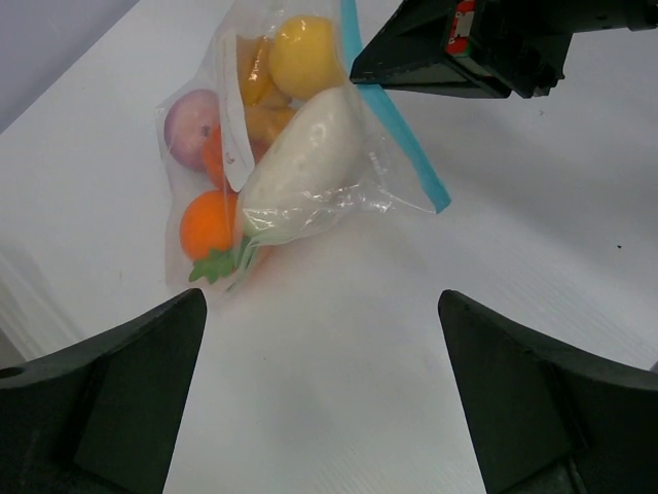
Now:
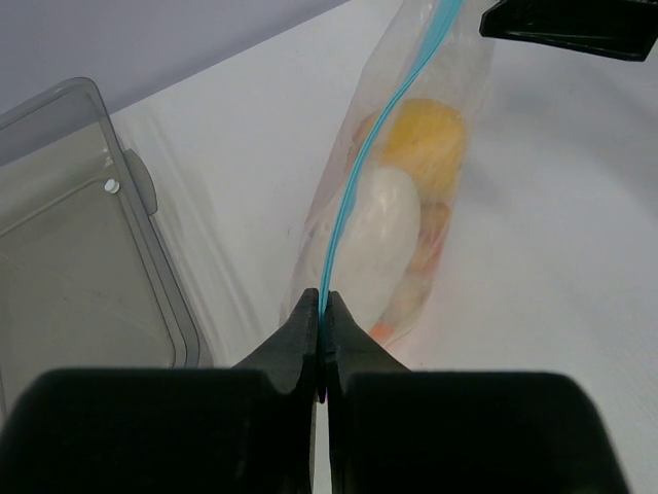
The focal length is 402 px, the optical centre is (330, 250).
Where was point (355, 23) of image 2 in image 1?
[131, 40]
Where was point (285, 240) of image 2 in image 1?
[118, 284]
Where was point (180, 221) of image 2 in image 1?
[17, 302]
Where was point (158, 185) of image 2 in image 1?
out of view
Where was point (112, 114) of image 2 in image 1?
out of view
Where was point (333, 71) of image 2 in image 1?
[122, 98]
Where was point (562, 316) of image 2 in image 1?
[371, 266]
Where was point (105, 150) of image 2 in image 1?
out of view
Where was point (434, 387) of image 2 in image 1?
on the gripper
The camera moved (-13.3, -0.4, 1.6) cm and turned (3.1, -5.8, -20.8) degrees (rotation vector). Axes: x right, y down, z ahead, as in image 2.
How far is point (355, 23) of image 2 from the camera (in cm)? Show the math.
Same point in image 1: (131, 40)
Lens distortion: small
With the camera's turn undone = (131, 40) rotated by (-3.1, 5.8, 20.8) degrees = (260, 27)
Parallax in x = 260 - 355 = -95 px
Pixels from centre = 260 - 330 = -70 px
Depth = (focal length · move right - pixels from centre · move ahead) / parallax = (402 · (-13.3) - (-70) · 1.6) / (-95) = (-5346.6 - (-112)) / (-95) = -5234.6 / (-95) = 55.1 cm
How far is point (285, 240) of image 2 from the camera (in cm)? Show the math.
Same point in image 1: (118, 284)
Lens distortion: small
With the camera's turn undone = (118, 284) rotated by (-3.1, 5.8, 20.8) degrees = (164, 236)
Parallax in x = 164 - 285 = -121 px
Pixels from centre = 164 - 330 = -166 px
Depth = (focal length · move right - pixels from centre · move ahead) / parallax = (402 · (-13.3) - (-166) · 1.6) / (-121) = (-5346.6 - (-265.6)) / (-121) = -5081 / (-121) = 42.0 cm
